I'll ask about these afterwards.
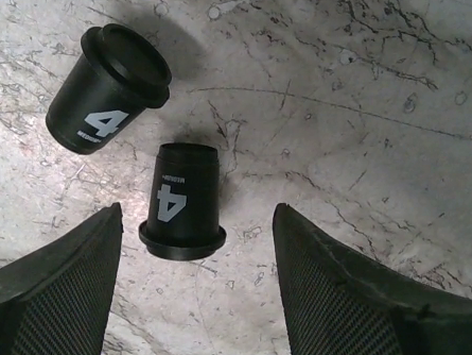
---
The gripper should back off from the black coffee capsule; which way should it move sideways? right
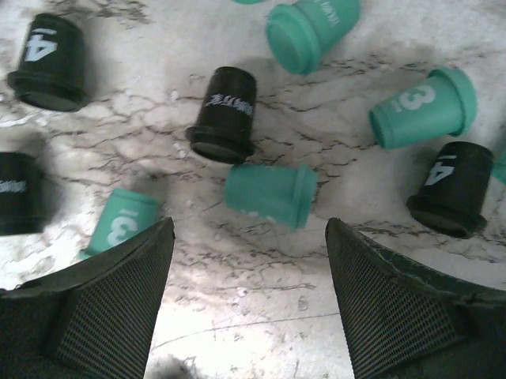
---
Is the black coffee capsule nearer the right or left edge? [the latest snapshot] left
